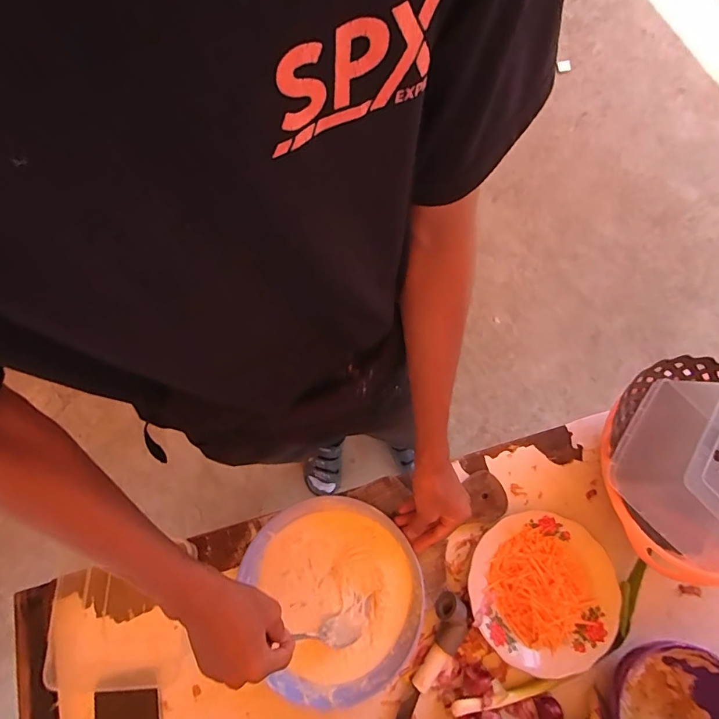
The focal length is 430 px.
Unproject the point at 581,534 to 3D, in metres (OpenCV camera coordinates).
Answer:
(0.283, 0.223, 0.550)

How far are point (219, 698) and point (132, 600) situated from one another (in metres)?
0.16

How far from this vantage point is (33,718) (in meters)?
0.49

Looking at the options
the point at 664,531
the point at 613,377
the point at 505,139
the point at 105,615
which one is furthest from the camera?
the point at 613,377

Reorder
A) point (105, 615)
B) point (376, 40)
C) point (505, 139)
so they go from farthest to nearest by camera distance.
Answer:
point (105, 615) > point (505, 139) > point (376, 40)

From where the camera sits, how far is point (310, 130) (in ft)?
0.62

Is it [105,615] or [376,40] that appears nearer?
[376,40]

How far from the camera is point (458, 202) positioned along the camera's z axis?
30.0cm

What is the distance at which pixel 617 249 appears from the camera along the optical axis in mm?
1510

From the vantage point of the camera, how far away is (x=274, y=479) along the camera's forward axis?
4.316 ft

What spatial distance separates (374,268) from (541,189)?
4.830 ft

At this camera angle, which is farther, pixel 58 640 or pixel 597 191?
pixel 597 191

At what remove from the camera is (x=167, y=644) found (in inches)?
21.20

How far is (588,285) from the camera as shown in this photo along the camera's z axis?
1473 mm

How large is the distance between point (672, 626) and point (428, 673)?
31.6cm

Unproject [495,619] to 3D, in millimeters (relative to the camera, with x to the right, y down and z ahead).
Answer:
(168, 322, 534)

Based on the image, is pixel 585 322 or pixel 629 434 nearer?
pixel 629 434

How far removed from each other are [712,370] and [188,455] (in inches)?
50.32

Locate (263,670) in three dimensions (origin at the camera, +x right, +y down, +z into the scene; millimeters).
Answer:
(-89, 288, 400)

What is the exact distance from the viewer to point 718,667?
478mm

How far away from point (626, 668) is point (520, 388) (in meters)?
0.96

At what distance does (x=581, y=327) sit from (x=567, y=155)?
1.968 feet

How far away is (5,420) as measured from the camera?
1.083 feet
